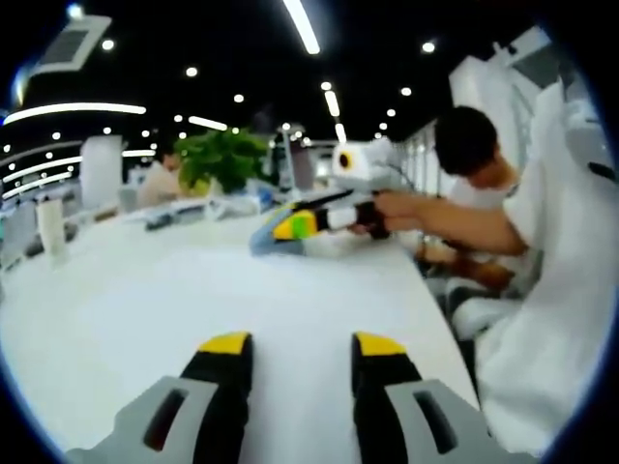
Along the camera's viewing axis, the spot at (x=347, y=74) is 274.4 centimetres out.
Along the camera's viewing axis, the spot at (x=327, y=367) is 10.3 centimetres out.
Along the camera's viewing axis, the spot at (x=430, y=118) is 372.6 centimetres out.
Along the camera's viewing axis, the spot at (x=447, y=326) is 12.5 centimetres out.
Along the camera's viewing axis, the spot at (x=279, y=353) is 11.5 centimetres out.
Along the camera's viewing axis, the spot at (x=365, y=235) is 36.4 centimetres out.
